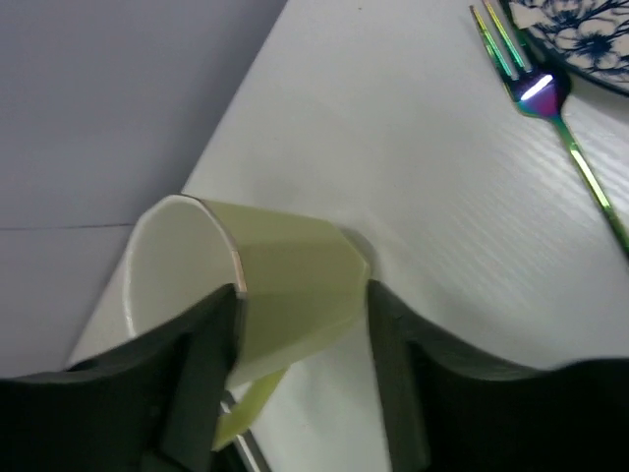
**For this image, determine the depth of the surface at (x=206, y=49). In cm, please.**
29.6

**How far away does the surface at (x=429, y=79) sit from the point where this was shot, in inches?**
8.1

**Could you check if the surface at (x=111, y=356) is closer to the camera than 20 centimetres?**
yes

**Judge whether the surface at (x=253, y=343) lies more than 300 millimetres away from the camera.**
no

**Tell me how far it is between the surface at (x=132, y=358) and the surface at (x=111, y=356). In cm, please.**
0.7

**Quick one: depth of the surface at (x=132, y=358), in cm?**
7.7

